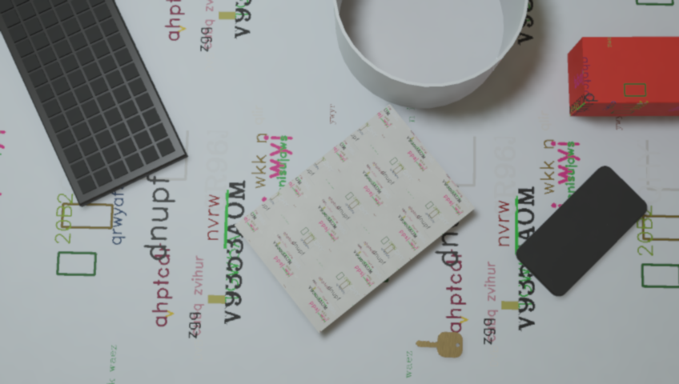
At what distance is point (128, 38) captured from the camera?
1.072 meters

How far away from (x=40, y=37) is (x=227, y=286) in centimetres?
34.9

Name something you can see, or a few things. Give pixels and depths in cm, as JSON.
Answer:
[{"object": "key", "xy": [445, 344], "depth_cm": 104.0}, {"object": "keyboard", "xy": [90, 93], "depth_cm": 106.1}]

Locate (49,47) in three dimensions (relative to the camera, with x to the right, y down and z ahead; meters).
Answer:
(-0.324, -0.161, 1.067)

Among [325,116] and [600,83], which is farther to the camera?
[325,116]

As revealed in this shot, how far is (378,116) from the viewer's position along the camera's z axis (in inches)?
41.43

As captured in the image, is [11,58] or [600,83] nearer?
[600,83]

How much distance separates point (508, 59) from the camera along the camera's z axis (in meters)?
1.085

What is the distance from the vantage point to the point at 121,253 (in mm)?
1055

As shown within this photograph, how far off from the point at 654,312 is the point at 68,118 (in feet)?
2.229

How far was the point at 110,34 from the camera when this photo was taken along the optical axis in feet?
3.516

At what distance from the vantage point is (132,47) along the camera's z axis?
1.071 m

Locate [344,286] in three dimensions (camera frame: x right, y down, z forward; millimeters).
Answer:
(6, 101, 1028)

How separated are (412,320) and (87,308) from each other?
1.169 feet

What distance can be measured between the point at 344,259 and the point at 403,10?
293mm

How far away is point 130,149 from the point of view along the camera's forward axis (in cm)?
105.3

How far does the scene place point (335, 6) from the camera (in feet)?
3.192
